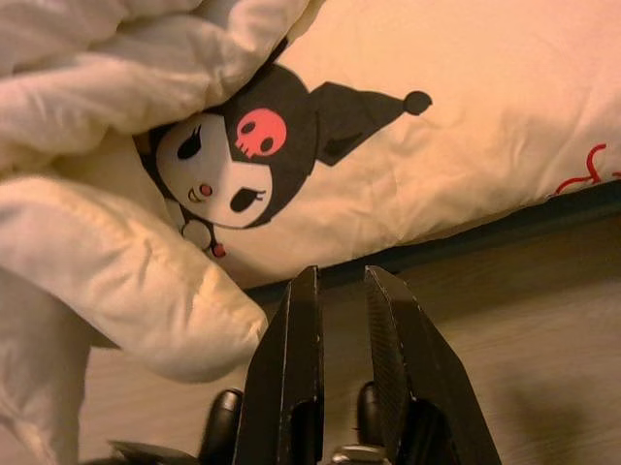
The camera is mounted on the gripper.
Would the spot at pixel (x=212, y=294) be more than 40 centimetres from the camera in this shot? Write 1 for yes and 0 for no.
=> 0
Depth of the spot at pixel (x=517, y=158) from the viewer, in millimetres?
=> Roughly 272 millimetres.
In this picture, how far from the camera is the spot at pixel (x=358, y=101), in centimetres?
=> Roughly 29.6 centimetres.
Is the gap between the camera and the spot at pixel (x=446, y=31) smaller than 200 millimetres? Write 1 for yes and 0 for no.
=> 0
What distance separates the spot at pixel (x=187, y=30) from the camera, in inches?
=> Roughly 11.2 inches.
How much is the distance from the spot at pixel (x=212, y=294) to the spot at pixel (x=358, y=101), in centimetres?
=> Roughly 18.3 centimetres.
